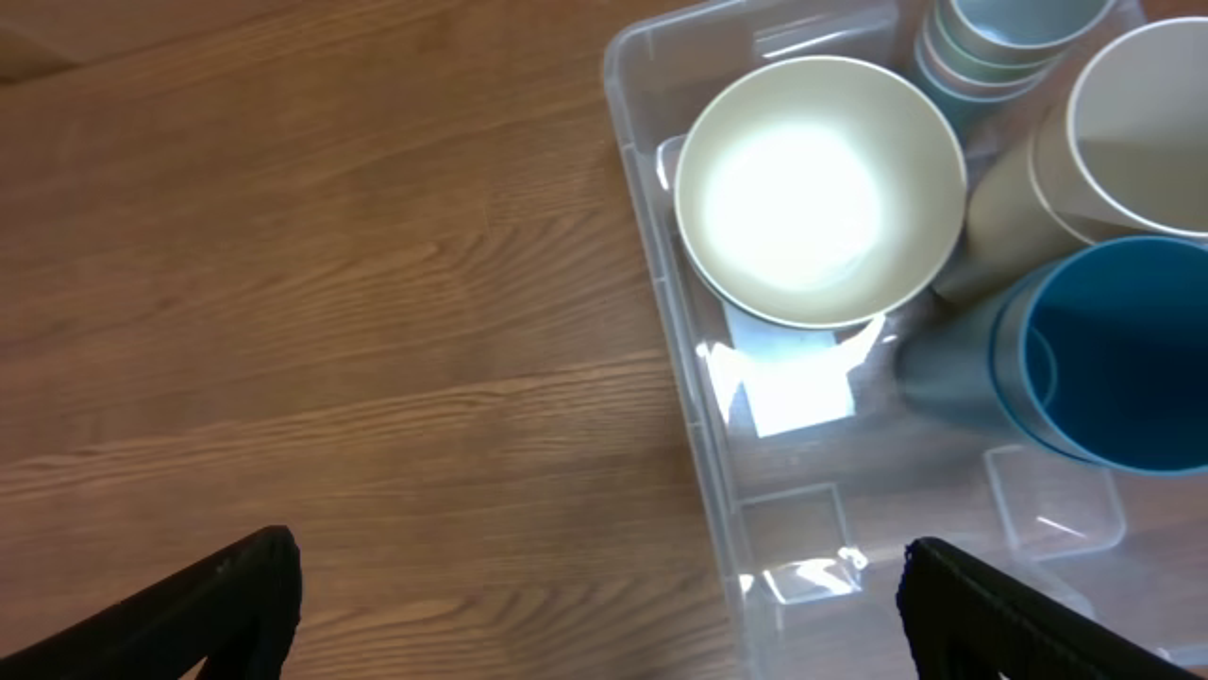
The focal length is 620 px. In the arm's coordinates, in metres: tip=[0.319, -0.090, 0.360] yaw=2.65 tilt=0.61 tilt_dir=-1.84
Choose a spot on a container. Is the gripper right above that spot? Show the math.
Container: pixel (840, 475)
Where the gripper would land: (678, 454)
Gap right in the picture ≈ 0.114 m
Gap up in the picture ≈ -0.012 m
Picture right, in the arm's axes = (cos(yaw), sin(yaw)) = (cos(2.65), sin(2.65)) = (-0.882, 0.472)
Picture up, in the arm's axes = (-sin(yaw), cos(yaw)) = (-0.472, -0.882)
Move = gap right × picture right + gap up × picture up = 0.114 × (-0.882, 0.472) + (-0.012) × (-0.472, -0.882) = (-0.095, 0.064) m
New position = tip + move = (0.319, -0.090) + (-0.095, 0.064) = (0.224, -0.026) m
Distance to move = √((-0.095)² + 0.064²) = 0.115 m
Lined up (within 0.02 m)? 0.115 ≥ 0.02, so no
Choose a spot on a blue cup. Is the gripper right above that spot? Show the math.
Blue cup: pixel (1067, 367)
Where the gripper would land: (678, 454)
Gap right in the picture ≈ 0.222 m
Gap up in the picture ≈ 0.056 m
Picture right, in the arm's axes = (cos(yaw), sin(yaw)) = (cos(2.65), sin(2.65)) = (-0.882, 0.472)
Picture up, in the arm's axes = (-sin(yaw), cos(yaw)) = (-0.472, -0.882)
Move = gap right × picture right + gap up × picture up = 0.222 × (-0.882, 0.472) + 0.056 × (-0.472, -0.882) = (-0.222, 0.055) m
New position = tip + move = (0.319, -0.090) + (-0.222, 0.055) = (0.097, -0.035) m
Distance to move = √((-0.222)² + 0.055²) = 0.229 m
Lined up (within 0.02 m)? 0.229 ≥ 0.02, so no
